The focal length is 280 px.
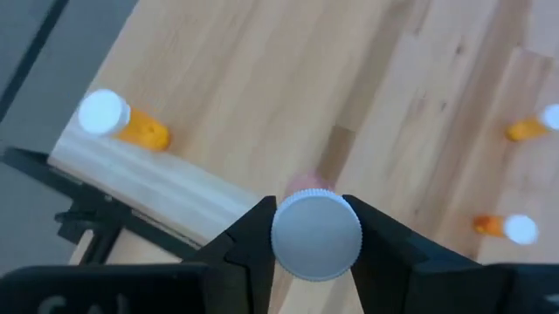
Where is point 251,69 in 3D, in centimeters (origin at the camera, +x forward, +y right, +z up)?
(21.8, -2.3, 7.0)

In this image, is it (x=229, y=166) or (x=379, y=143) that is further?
(x=379, y=143)

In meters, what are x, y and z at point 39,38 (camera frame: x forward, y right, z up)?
(1.411, -1.222, 0.611)

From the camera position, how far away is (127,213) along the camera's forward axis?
0.20m

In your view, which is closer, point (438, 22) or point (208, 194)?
point (208, 194)

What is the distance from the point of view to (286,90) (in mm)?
212

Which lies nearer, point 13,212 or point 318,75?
point 318,75

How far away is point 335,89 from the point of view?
0.21 m

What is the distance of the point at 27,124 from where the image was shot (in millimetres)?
1353

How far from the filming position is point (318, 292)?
1.066 ft

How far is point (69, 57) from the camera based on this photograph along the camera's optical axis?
1.38 m

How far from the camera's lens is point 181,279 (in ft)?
0.12

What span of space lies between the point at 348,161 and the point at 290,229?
277 millimetres

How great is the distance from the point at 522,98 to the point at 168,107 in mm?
394

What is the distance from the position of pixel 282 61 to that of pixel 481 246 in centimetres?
29.8

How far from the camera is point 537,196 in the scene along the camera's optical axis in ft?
1.03

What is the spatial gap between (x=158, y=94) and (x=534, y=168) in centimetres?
40.4

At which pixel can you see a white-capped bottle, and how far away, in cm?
(316, 235), 8.0 cm
